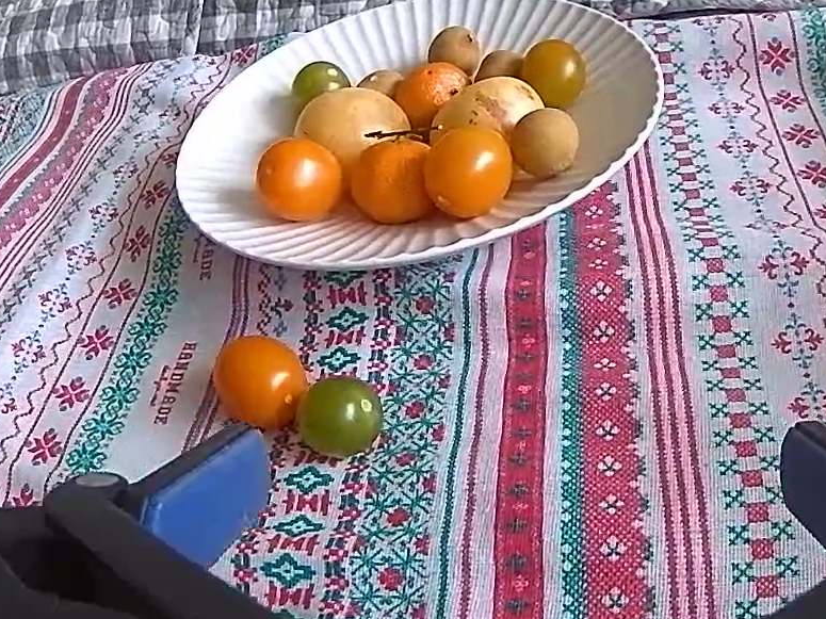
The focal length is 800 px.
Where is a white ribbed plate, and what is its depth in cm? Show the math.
Pixel: (616, 110)
Opposite edges: (182, 203), (650, 56)
Apparent size = √((650 - 182)² + (203 - 56)²) = 491 px
Real size ≈ 20.7 cm
Distance from the camera = focal length × real size / apparent size = 800 × 20.7 / 491 = 33.7 cm
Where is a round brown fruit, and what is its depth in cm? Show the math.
Pixel: (545, 140)
Opposite edges: (512, 150), (579, 134)
Apparent size = √((579 - 512)² + (150 - 134)²) = 69 px
Real size ≈ 2.6 cm
Distance from the camera = focal length × real size / apparent size = 800 × 2.6 / 69 = 30.1 cm
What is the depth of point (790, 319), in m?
0.264
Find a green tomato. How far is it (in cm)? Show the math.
Pixel: (338, 418)
Opposite edges: (339, 377), (339, 457)
Apparent size = 457 - 377 = 80 px
Real size ≈ 2.5 cm
Distance from the camera = focal length × real size / apparent size = 800 × 2.5 / 80 = 25.0 cm
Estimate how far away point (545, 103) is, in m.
0.336
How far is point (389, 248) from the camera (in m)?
0.276
